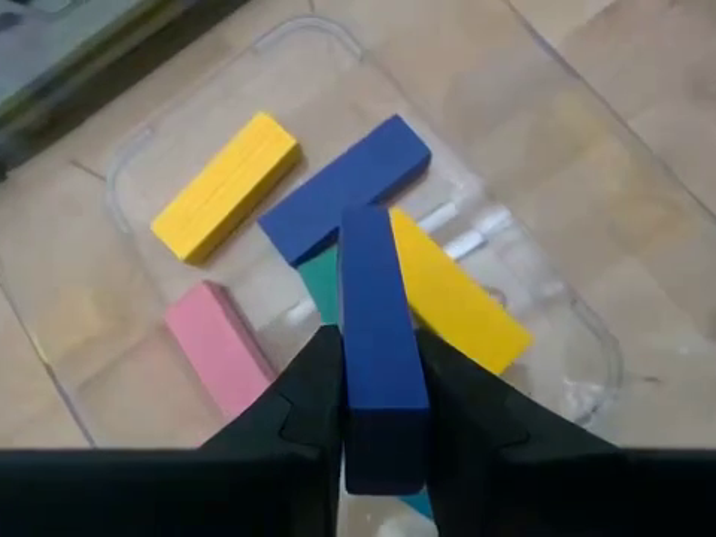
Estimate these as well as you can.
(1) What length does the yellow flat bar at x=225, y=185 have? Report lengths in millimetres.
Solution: around 72 mm
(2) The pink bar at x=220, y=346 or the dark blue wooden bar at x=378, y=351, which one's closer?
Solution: the dark blue wooden bar
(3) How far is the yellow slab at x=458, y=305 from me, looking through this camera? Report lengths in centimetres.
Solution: around 18.7 cm
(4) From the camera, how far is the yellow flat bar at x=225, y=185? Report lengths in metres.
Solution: around 0.210 m
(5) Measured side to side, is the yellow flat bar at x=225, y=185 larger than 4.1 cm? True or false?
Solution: false
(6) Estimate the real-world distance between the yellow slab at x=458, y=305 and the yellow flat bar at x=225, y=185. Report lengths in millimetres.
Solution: around 110 mm
